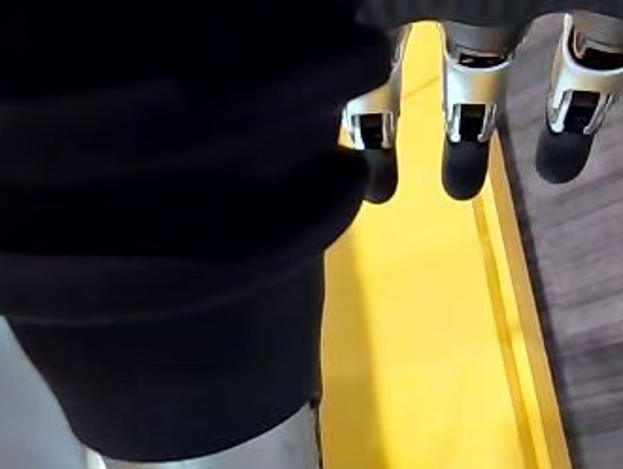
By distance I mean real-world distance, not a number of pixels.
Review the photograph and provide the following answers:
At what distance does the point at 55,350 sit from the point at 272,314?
0.063ft

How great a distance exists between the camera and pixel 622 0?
80mm

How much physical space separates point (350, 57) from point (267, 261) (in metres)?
0.021

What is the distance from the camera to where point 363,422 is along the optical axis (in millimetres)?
490

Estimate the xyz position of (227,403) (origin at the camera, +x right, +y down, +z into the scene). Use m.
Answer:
(-0.008, 0.016, 0.054)

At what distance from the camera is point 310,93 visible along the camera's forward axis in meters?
0.055

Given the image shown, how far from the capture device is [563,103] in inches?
5.72

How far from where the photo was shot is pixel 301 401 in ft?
0.197

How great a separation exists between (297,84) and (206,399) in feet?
0.097

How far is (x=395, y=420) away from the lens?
1.548 feet

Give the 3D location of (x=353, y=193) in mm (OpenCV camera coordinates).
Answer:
(5, -4, 64)

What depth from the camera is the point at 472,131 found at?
168 millimetres

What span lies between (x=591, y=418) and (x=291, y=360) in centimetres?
60.7

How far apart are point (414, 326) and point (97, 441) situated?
0.450m

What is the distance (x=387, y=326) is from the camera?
50.2 cm

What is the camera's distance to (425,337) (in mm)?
478

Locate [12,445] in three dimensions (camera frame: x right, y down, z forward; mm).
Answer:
(-428, 305, 846)
